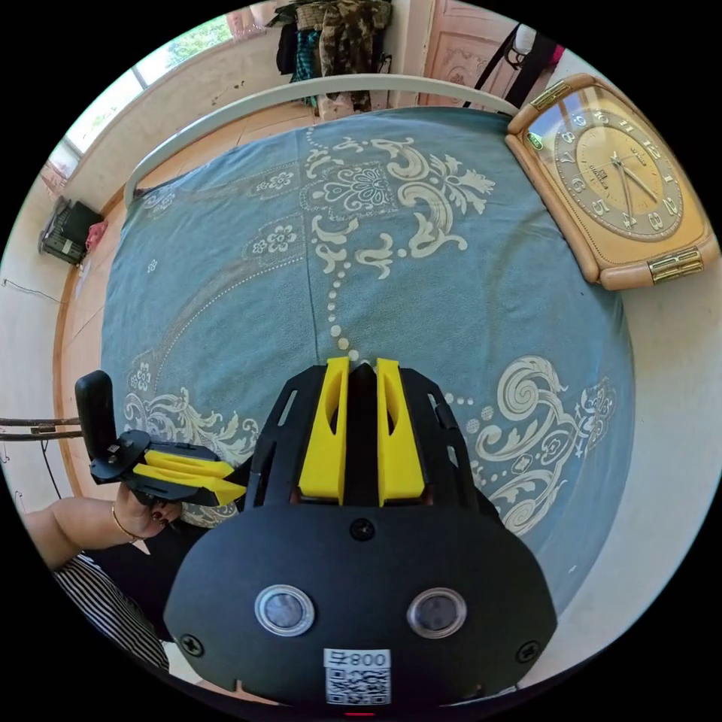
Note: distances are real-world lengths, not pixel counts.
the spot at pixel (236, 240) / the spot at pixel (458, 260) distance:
11 in
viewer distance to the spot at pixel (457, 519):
2 in
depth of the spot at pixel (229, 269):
8 in
